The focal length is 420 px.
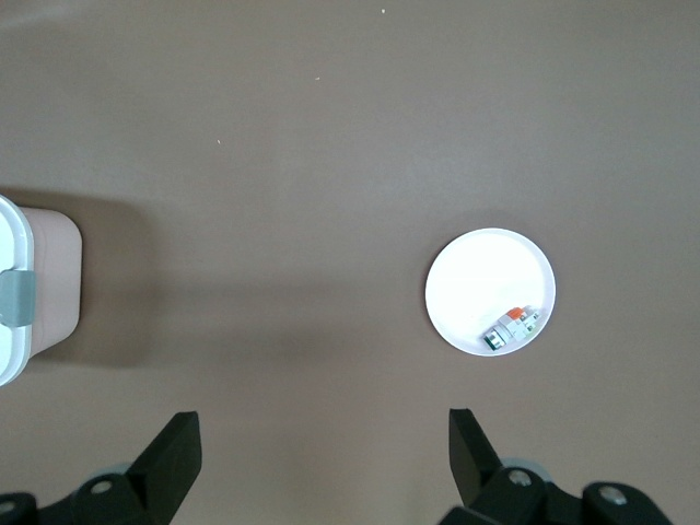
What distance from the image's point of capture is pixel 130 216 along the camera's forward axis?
0.62m

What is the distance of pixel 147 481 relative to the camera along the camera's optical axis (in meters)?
0.11

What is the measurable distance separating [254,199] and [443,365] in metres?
0.37

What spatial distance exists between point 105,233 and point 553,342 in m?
0.69

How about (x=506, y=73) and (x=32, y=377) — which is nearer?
(x=506, y=73)

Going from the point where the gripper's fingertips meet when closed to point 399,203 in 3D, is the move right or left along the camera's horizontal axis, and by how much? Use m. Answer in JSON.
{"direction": "right", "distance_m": 0.079}

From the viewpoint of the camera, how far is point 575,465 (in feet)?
2.11

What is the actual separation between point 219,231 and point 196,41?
0.27m

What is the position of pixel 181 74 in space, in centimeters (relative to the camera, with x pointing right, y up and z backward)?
(-24.4, 27.0, -59.8)

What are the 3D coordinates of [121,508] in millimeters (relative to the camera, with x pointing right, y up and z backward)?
(-52, -55, -95)

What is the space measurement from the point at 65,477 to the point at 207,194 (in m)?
0.51

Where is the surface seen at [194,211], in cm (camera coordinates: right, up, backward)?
(-23.2, 7.7, -61.8)

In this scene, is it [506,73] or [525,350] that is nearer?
[506,73]

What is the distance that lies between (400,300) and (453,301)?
7.6cm

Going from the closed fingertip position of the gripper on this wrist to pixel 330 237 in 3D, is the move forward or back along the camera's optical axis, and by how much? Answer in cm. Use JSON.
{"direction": "forward", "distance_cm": 45.3}

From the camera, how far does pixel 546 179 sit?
1.971ft

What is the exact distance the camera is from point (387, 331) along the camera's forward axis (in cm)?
62.9

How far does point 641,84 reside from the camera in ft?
1.92

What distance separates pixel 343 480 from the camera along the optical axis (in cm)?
65.6

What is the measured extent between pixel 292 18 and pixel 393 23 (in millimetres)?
140

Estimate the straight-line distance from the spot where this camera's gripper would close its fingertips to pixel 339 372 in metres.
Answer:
0.48

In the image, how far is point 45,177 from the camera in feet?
2.03

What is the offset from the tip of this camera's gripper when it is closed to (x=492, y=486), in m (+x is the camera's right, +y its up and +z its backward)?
(0.045, 0.005, 0.061)

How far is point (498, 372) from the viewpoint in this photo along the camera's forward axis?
0.63m

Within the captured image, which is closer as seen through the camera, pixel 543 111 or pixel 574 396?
pixel 543 111
